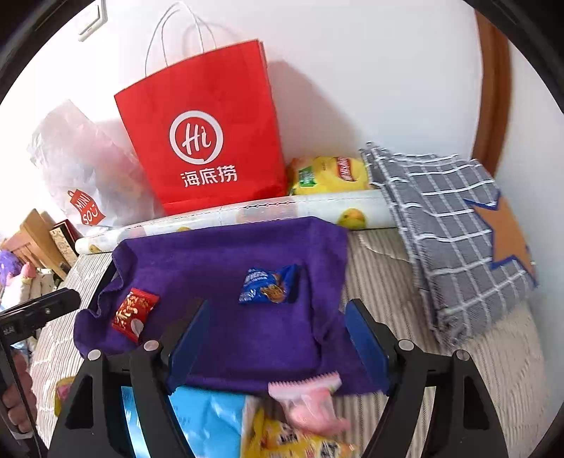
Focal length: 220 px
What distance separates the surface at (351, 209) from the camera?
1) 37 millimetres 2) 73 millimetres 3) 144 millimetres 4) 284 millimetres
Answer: 4)
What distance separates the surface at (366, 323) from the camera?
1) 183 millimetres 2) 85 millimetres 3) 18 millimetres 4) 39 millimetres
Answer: 2)
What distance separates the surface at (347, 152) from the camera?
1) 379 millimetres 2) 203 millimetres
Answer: 1)
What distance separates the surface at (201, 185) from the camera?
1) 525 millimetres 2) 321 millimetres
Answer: 2)
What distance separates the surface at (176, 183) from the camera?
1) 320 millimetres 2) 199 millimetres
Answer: 1)
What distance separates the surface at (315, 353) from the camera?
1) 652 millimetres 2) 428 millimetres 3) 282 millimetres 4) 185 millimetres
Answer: 4)
